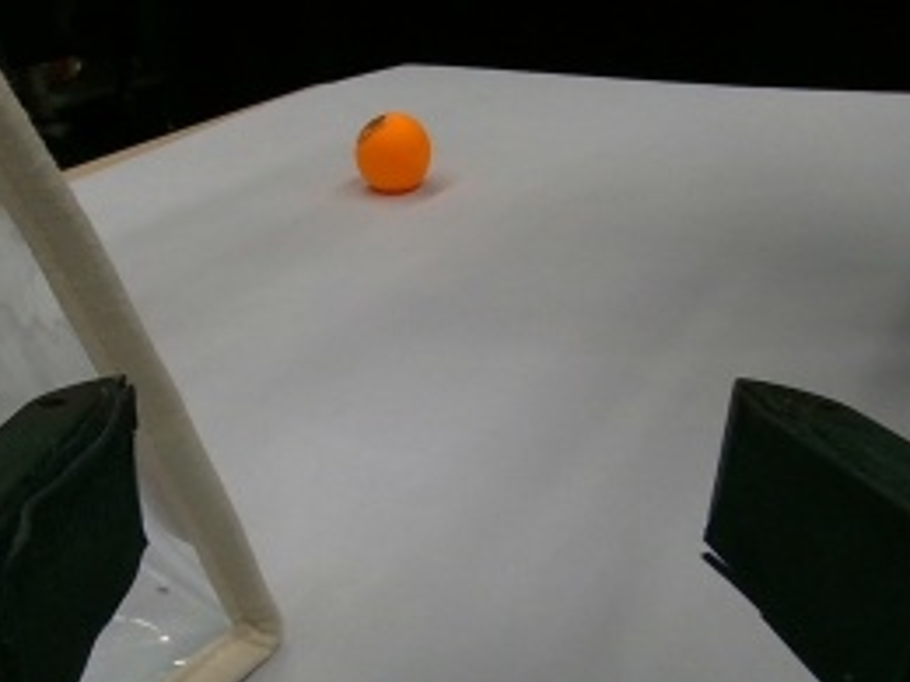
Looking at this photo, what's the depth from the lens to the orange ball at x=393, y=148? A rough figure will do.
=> Roughly 39cm from the viewpoint.
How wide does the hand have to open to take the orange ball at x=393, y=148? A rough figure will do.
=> My estimate is 4cm.
